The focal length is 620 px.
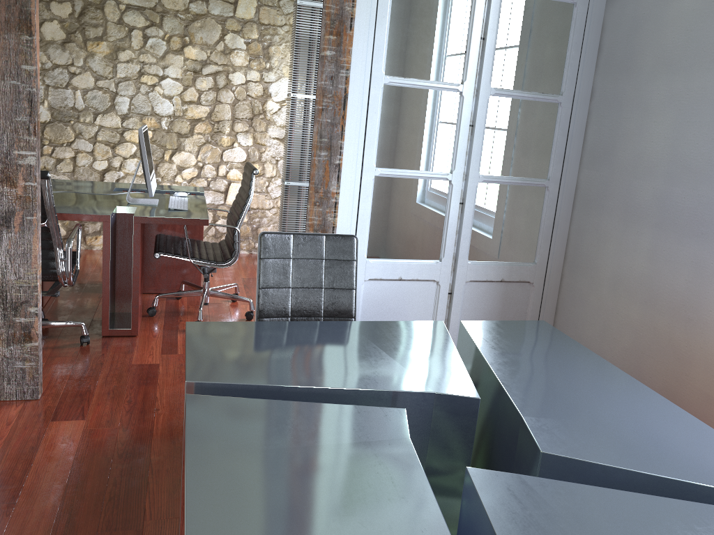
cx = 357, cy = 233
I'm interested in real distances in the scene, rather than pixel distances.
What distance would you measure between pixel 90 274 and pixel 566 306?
3521 millimetres

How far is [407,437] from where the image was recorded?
155cm

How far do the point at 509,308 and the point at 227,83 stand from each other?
3.43m

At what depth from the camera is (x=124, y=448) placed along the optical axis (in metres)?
2.53

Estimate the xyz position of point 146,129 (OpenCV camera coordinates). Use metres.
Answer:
(-1.36, -0.66, 3.98)

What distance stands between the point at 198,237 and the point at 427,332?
262 centimetres

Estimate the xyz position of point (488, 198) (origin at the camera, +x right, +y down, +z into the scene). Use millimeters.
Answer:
(672, -178, 3154)

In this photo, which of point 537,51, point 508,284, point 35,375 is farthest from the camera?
point 508,284

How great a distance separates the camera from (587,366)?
2.12 metres

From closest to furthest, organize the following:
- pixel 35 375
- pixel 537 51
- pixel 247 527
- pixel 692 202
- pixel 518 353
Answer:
pixel 247 527 → pixel 518 353 → pixel 692 202 → pixel 35 375 → pixel 537 51

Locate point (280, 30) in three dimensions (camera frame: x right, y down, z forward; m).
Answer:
(-0.68, -1.81, 5.54)

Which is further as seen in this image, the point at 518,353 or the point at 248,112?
the point at 248,112

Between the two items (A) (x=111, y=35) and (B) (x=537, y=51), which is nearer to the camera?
(B) (x=537, y=51)

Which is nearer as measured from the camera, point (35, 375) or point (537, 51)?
point (35, 375)

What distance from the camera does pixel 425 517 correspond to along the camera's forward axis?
4.09ft

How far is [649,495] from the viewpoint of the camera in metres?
1.40

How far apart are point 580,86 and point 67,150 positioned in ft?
13.8

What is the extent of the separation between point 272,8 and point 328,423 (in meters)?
4.68

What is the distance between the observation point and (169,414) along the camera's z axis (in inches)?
112

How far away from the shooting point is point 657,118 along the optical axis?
8.91 ft

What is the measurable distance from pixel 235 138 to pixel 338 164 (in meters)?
2.98

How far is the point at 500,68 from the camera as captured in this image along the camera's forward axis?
302 centimetres

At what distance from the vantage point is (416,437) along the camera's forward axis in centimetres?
184
